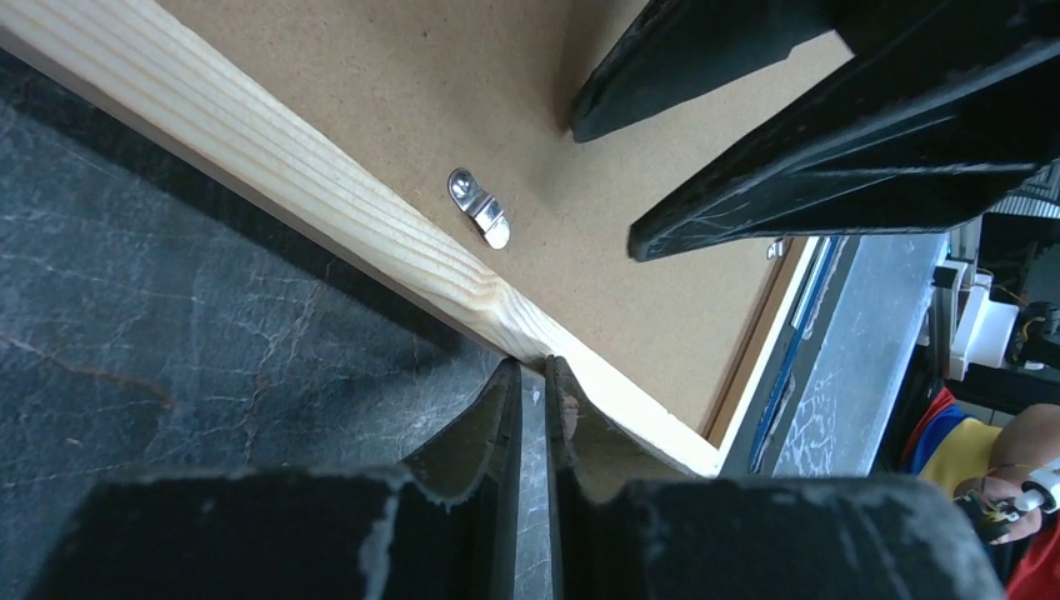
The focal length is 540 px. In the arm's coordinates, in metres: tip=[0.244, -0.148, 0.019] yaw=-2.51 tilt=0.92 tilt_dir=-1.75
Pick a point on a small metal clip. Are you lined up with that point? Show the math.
Small metal clip: at (480, 205)
Where the gripper would land if lowered vertically: (494, 353)
Error right in the picture ~ -0.012 m
Error up in the picture ~ 0.046 m
Picture right, in the arm's axes = (cos(yaw), sin(yaw)) = (cos(-2.51), sin(-2.51)) = (-0.807, -0.590)
Picture up, in the arm's axes = (-sin(yaw), cos(yaw)) = (0.590, -0.807)
Move = error right * picture right + error up * picture up = -0.012 * (-0.807, -0.590) + 0.046 * (0.590, -0.807) = (0.037, -0.030) m
New position = tip + move = (0.244, -0.148) + (0.037, -0.030) = (0.281, -0.178) m
Length of the move = sqrt(0.037**2 + (-0.030)**2) = 0.048 m
Lined up (within 0.02 m)? 0.048 >= 0.02, so no
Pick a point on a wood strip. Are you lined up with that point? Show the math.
Wood strip: at (111, 46)
Where the gripper would land if lowered vertically: (494, 353)
Error right in the picture ~ -0.080 m
Error up in the picture ~ 0.073 m
Picture right, in the arm's axes = (cos(yaw), sin(yaw)) = (cos(-2.51), sin(-2.51)) = (-0.807, -0.590)
Picture up, in the arm's axes = (-sin(yaw), cos(yaw)) = (0.590, -0.807)
Move = error right * picture right + error up * picture up = -0.080 * (-0.807, -0.590) + 0.073 * (0.590, -0.807) = (0.108, -0.012) m
New position = tip + move = (0.244, -0.148) + (0.108, -0.012) = (0.352, -0.160) m
Length of the move = sqrt(0.108**2 + (-0.012)**2) = 0.109 m
Lined up (within 0.02 m)? 0.109 >= 0.02, so no
